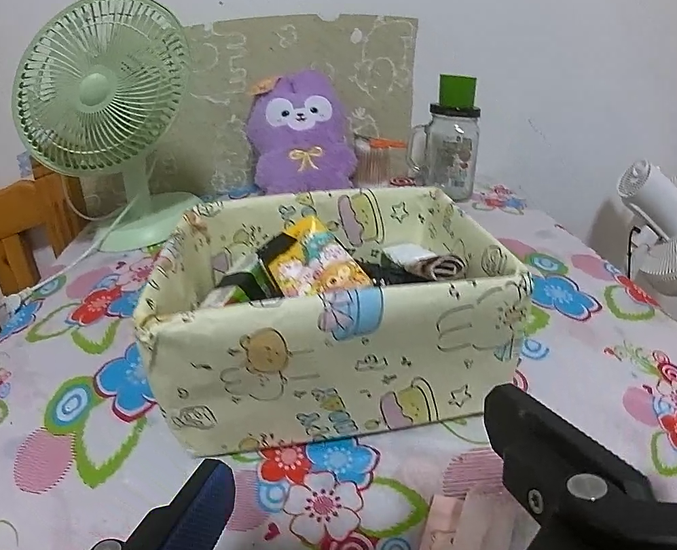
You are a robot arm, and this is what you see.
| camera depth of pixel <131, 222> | 0.520 meters |
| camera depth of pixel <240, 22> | 0.543 meters |
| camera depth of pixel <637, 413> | 0.222 meters |
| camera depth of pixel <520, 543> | 0.146 meters |
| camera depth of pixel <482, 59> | 0.618 meters |
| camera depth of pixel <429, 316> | 0.184 meters |
